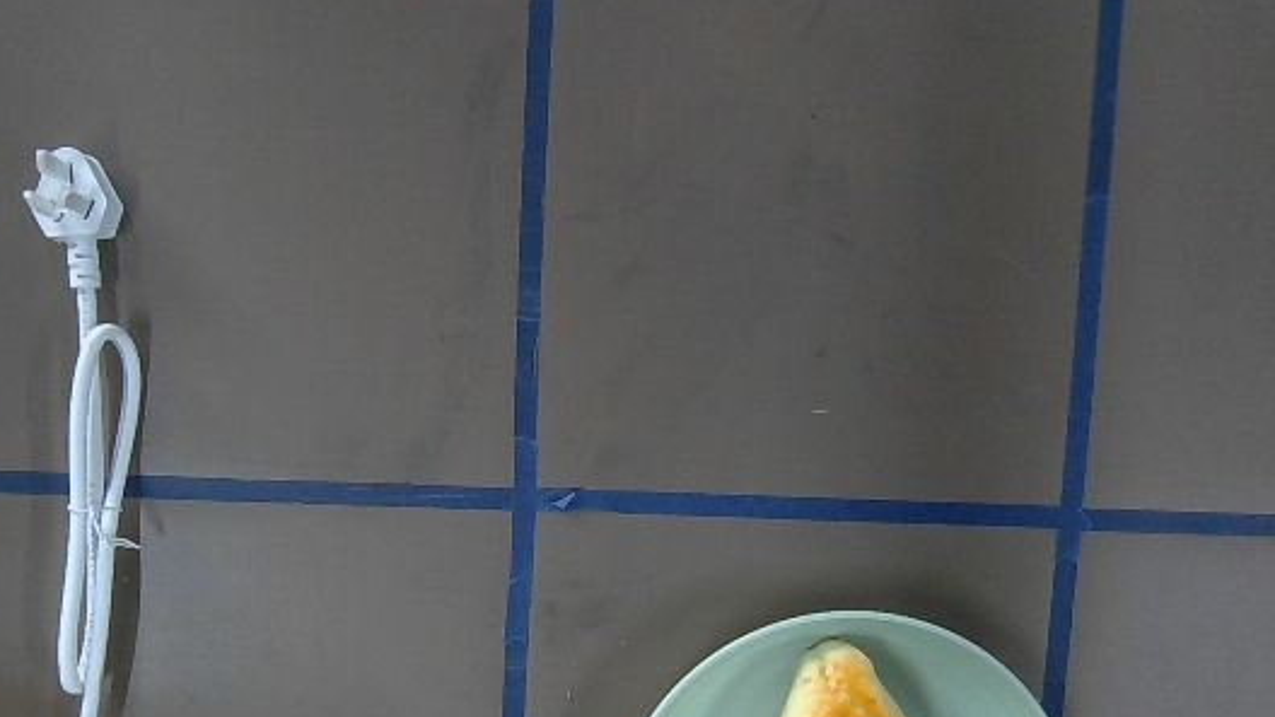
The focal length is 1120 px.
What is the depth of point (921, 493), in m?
0.48
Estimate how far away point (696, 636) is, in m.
0.49
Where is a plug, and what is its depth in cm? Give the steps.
Position in the image: (76, 203)
Endpoints: (44, 230), (114, 193)
Apparent span = √((114 - 44)² + (230 - 193)²) = 79 px
Actual span ≈ 3.2 cm
Distance from the camera = focal length × actual span / apparent span = 1120 × 3.2 / 79 = 45.4 cm
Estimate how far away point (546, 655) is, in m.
0.49
